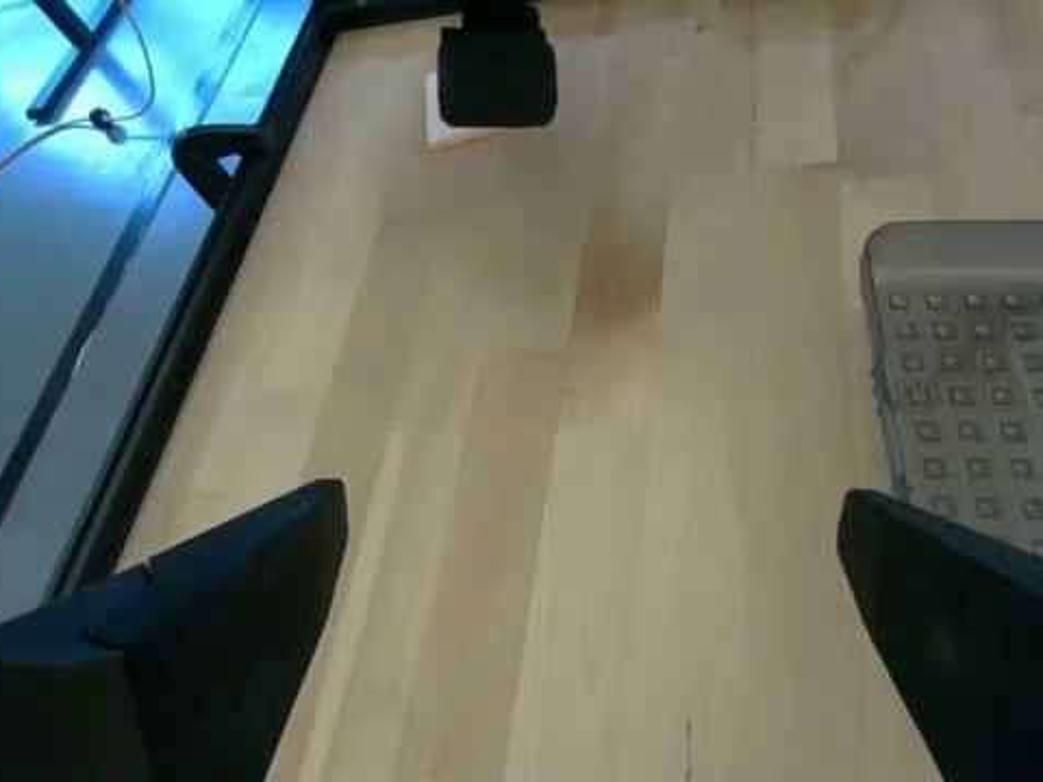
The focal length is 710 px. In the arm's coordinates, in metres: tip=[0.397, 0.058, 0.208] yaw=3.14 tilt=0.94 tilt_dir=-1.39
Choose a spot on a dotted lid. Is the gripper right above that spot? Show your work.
Dotted lid: pixel (1035, 402)
Going straight down, the gripper lands at: (682, 719)
Error right in the picture ≈ 0.165 m
Error up in the picture ≈ 0.116 m
Picture right, in the arm's axes = (cos(yaw), sin(yaw)) = (cos(3.14), sin(3.14)) = (-1.000, 0.002)
Picture up, in the arm's axes = (-sin(yaw), cos(yaw)) = (-0.002, -1.000)
Move = error right × picture right + error up × picture up = 0.165 × (-1.000, 0.002) + 0.116 × (-0.002, -1.000) = (-0.165, -0.116) m
Target = tip + move = (0.397, 0.058) + (-0.165, -0.116) = (0.232, -0.058) m
Length of the move = √((-0.165)² + (-0.116)²) = 0.202 m
Lined up (within 0.02 m)? 0.202 ≥ 0.02, so no
